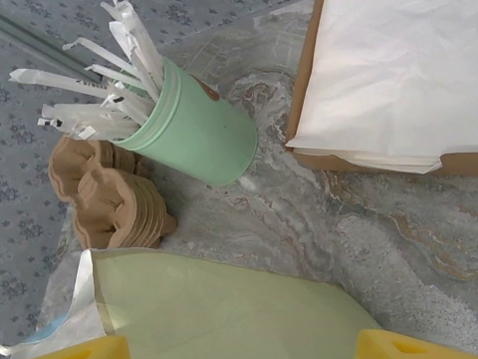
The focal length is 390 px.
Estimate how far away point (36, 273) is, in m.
0.778
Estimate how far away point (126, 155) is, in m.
0.554
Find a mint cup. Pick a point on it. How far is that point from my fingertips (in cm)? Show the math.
Where the fingertips would meet: at (241, 350), depth ≈ 9.3 cm
Mint cup: at (194, 133), depth ≈ 41.9 cm
Ahead = object depth - fingertip depth = 41.9 - 9.3 = 32.6 cm
Right of the fingertips ≈ -4.7 cm
Down from the fingertips ≈ -11.0 cm
Total distance = sqrt(ahead^2 + right^2 + down^2) = sqrt(32.6^2 + (-4.7)^2 + (-11.0)^2) = 34.7 cm
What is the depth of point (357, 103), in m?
0.371
